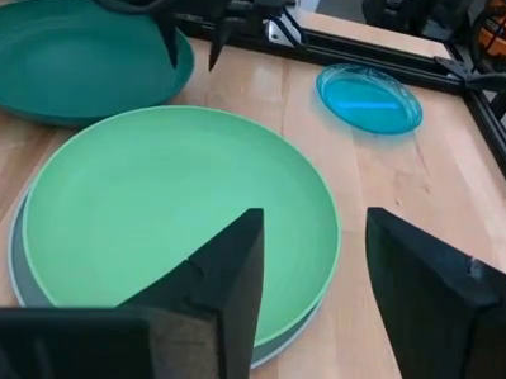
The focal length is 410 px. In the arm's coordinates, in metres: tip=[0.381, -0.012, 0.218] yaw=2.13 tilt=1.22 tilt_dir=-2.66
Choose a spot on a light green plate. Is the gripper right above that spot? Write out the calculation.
Light green plate: pixel (176, 208)
Going straight down, the gripper lands: below the image
Gap right in the image ≈ -0.054 m
Gap up in the image ≈ 0.175 m
Image right, in the arm's axes = (cos(yaw), sin(yaw)) = (cos(2.13), sin(2.13)) = (-0.531, 0.848)
Image up, in the arm's axes = (-sin(yaw), cos(yaw)) = (-0.848, -0.531)
Move = gap right · image right + gap up · image up = -0.054 · (-0.531, 0.848) + 0.175 · (-0.848, -0.531) = (-0.120, -0.139) m
New position = tip + move = (0.381, -0.012) + (-0.120, -0.139) = (0.261, -0.151) m
Length of the move = √((-0.120)² + (-0.139)²) = 0.184 m
Lined up (within 0.02 m)? 0.184 ≥ 0.02, so no
